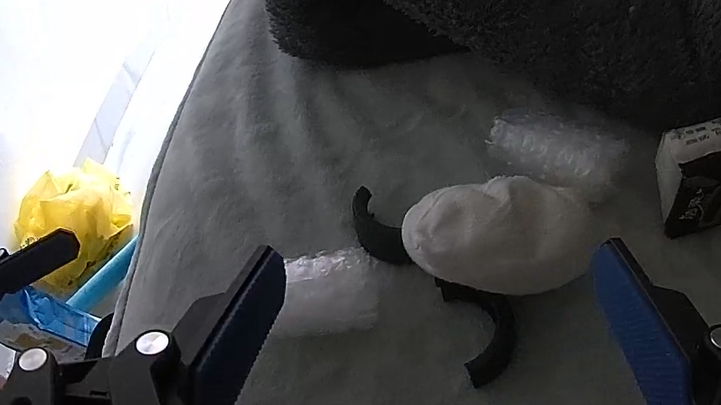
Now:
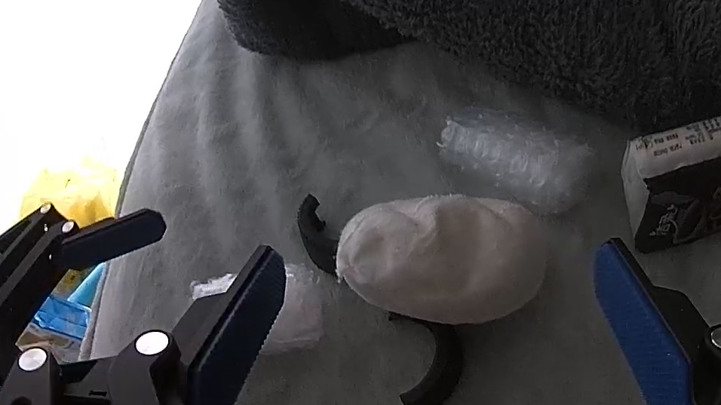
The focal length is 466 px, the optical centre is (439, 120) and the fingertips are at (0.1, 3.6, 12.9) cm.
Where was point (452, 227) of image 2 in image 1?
[522, 201]
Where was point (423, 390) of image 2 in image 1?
[484, 360]
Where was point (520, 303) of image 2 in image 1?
[576, 274]
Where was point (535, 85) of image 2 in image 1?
[573, 91]
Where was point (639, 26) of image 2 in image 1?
[668, 37]
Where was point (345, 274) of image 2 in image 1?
[420, 247]
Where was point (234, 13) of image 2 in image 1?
[283, 16]
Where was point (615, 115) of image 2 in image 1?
[645, 116]
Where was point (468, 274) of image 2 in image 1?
[537, 243]
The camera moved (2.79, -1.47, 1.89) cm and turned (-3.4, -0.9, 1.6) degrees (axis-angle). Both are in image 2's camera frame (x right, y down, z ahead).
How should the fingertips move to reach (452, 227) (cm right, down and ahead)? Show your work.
Same point in image 1: (522, 201)
Lens distortion: small
Corrected for the turn = (522, 201) rotated by (3.4, 0.9, -1.6) degrees = (531, 171)
Parallax in x = 531 - 452 = 79 px
Pixels from centre = 531 - 439 = 92 px
Depth = (focal length × move right - pixels from centre × move ahead) / parallax = (466 × 2.79 - 92 × 1.89) / 79 = (1300.14 - 173.88) / 79 = 1126.26 / 79 = 14.3 cm
Right of the camera = (x - centre x) × depth / focal length = (452 - 439) × 14.3 / 466 = 0.4 cm
Down from the camera = (y - centre y) × depth / focal length = (227 - 120) × 14.3 / 466 = 3.3 cm
Offset = (right, down, depth) - fingertips = (0.4, 3.3, 14.3) - (0.1, 3.6, 12.9) = (0.3, -0.3, 1.4) cm
Between the fingers? maybe
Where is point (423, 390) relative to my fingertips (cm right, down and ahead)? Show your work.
Same point in image 1: (484, 360)
Lens distortion: too large to triangulate
Depth by eye ≈ 14.5 cm
Right of the camera ≈ -0.6 cm
Down from the camera ≈ 9.6 cm
Offset = (right, down, depth) - fingertips = (-0.6, 9.6, 14.5) - (0.1, 3.6, 12.9) = (-0.7, 6.0, 1.6) cm
Between the fingers? no
